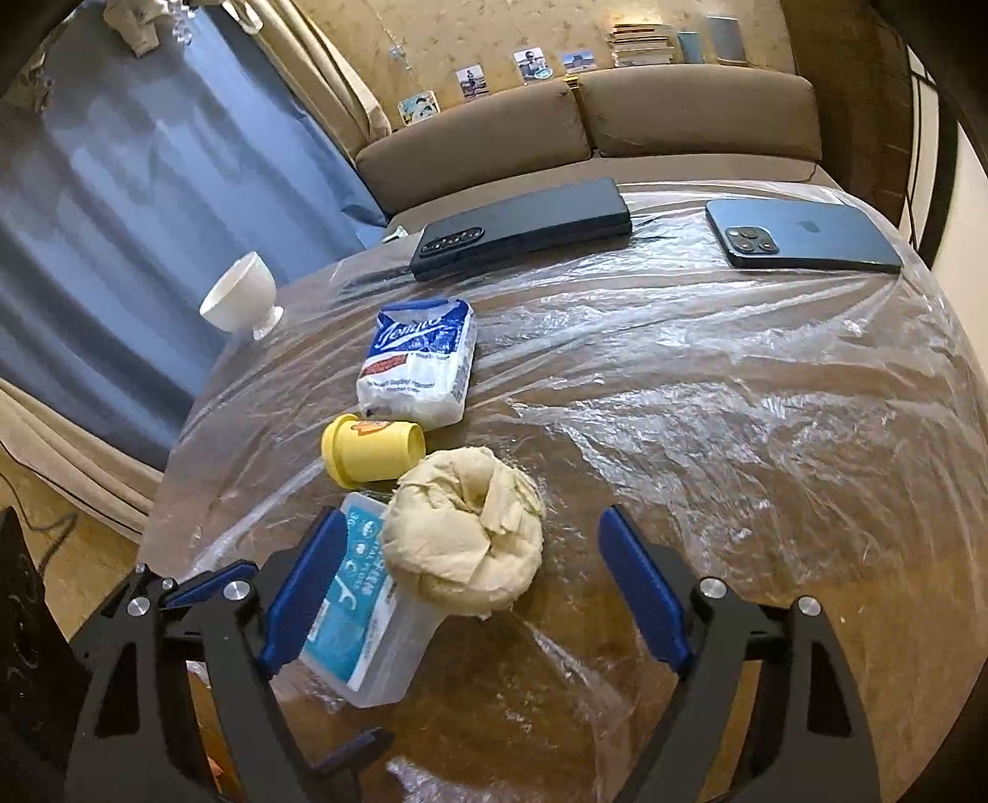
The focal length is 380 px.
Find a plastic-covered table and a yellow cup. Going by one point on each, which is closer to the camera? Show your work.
Plastic-covered table: pixel (710, 432), depth ≈ 12.6 cm
Yellow cup: pixel (370, 458), depth ≈ 15.7 cm
Comparison: 12.6 < 15.7
Answer: plastic-covered table
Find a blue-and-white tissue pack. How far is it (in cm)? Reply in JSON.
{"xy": [421, 364], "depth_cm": 17.3}
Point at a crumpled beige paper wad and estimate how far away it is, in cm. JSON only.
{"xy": [465, 533], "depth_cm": 10.5}
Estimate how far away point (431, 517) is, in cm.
10.5
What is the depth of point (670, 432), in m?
0.133
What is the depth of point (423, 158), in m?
1.221
